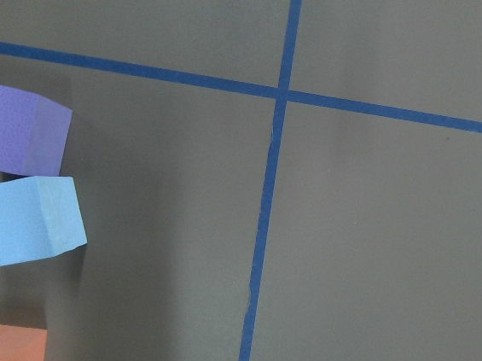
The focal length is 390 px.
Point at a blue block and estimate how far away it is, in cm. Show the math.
Position in the image: (40, 217)
Edges: (30, 177), (44, 258)
Apparent size = sqrt((44 - 30)**2 + (258 - 177)**2) = 82 px
Actual size ~ 6.0 cm
Depth = focal length * actual size / apparent size = 390 * 6.0 / 82 = 28.5 cm
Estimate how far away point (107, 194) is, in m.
0.351
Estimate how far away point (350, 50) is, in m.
0.363
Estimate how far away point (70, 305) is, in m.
0.353
